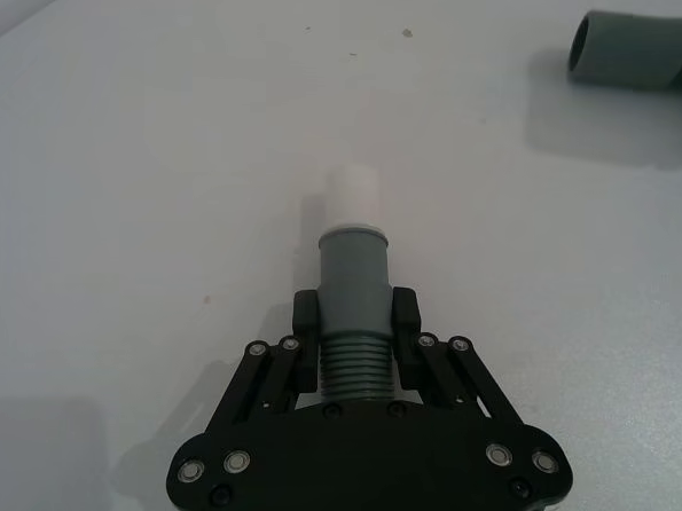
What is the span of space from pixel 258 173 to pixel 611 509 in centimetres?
17.4

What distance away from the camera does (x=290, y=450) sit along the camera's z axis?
0.309ft

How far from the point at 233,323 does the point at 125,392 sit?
43mm

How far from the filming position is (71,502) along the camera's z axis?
0.14 m

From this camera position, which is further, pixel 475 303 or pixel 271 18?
pixel 271 18

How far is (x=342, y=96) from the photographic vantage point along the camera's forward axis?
0.21 m

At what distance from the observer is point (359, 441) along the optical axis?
9.6 centimetres

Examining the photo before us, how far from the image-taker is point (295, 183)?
0.631 ft

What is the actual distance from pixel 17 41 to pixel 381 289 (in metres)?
0.24

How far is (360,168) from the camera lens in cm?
16.8

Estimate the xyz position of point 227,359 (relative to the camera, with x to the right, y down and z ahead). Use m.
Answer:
(-0.040, 0.037, 0.161)

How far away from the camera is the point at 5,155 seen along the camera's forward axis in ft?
0.65

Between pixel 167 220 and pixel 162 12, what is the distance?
0.435ft

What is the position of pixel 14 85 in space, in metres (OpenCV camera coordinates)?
(-0.161, -0.084, 0.219)

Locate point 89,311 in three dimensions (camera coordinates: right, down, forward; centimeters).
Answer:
(-9.3, 2.1, 16.7)

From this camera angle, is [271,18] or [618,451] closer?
[618,451]

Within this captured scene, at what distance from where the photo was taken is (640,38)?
18.8cm

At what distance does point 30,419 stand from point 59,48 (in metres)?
0.19

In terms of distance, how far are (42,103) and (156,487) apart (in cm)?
18.3

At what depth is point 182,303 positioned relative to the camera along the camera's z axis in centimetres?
17.0
